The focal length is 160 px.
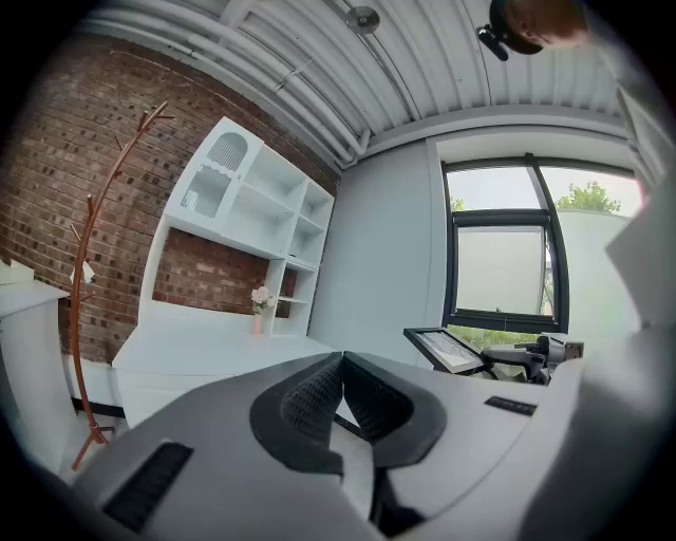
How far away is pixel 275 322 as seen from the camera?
46.85 inches

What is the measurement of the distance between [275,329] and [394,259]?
1042mm

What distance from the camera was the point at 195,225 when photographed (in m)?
0.60

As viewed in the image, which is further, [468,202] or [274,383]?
[468,202]

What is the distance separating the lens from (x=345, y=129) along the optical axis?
1.18 metres

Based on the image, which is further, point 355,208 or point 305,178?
point 355,208

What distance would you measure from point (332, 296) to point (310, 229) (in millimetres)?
648

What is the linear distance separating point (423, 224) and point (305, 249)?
3.192 ft

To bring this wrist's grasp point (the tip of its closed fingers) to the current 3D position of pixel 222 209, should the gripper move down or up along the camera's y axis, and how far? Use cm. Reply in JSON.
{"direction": "up", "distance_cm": 37.5}

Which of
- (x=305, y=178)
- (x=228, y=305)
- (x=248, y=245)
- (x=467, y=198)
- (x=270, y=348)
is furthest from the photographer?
(x=467, y=198)

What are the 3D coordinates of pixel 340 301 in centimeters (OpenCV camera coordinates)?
(0.2, 27.0, 142.8)

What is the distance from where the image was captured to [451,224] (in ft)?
3.92

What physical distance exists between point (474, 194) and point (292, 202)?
165.8 cm

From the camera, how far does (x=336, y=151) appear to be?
144.7 centimetres

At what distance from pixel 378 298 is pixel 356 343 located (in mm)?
412

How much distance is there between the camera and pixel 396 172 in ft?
4.52

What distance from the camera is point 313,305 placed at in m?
1.63

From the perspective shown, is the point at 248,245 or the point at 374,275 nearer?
the point at 248,245

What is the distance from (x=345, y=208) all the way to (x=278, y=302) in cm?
119.5

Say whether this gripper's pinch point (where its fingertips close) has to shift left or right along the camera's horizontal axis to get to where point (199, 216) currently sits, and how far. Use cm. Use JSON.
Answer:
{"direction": "left", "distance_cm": 69.0}

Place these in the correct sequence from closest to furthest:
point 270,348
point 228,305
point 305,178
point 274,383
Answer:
point 274,383 → point 270,348 → point 228,305 → point 305,178

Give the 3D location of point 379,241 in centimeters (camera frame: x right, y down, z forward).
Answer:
(33.5, -26.0, 132.2)

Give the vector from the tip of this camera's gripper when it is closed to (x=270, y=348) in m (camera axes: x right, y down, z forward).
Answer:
(-0.377, 0.353, 0.653)

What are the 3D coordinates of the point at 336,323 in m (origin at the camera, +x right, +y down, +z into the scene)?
(-0.036, 0.470, 1.400)

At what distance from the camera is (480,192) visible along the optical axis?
1.13 metres

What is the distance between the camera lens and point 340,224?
1.67 meters

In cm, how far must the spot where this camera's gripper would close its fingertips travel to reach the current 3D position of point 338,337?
134.2
